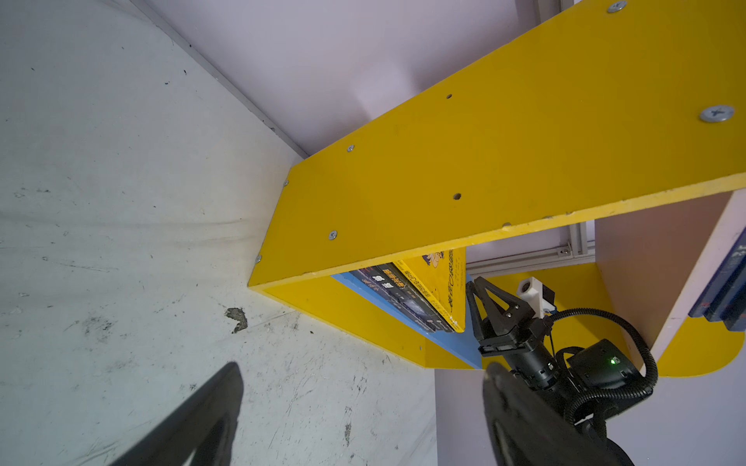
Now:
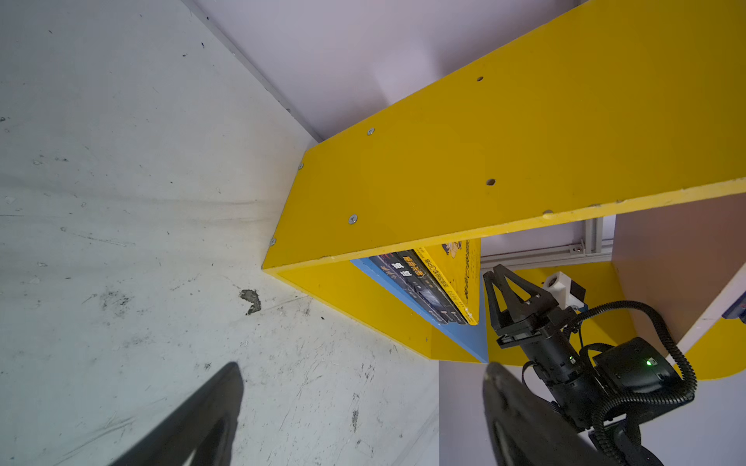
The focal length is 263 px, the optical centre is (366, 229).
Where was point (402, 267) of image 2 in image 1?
[383, 279]
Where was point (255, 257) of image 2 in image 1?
[241, 275]
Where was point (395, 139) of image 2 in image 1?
[373, 156]
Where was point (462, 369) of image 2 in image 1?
[458, 375]
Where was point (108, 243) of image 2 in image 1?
[90, 269]
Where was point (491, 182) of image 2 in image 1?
[457, 196]
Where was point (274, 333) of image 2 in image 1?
[261, 350]
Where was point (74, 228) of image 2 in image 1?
[56, 257]
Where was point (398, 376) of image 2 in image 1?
[392, 387]
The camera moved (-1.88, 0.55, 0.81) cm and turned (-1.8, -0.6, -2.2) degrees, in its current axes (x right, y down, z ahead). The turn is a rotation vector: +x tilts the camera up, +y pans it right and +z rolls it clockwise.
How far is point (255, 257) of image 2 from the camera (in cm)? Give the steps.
Match in image 1: (241, 275)
Lens distortion: small
Without the rotation = (241, 275) rotated by (1.8, 0.6, 2.2) degrees = (243, 262)
Parallax in x = 243 - 255 = -12 px
Pixels from centre = 243 - 366 = -123 px
Depth = (focal length * move right - pixels from centre * move ahead) / parallax = (263 * (-1.88) - (-123) * 0.81) / (-12) = (-494.44 - (-99.63)) / (-12) = -394.81 / (-12) = 32.9 cm
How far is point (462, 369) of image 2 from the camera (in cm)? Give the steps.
Match in image 1: (458, 375)
Lens distortion: small, but non-square pixels can throw off triangulation
Depth by eye ≈ 71.6 cm
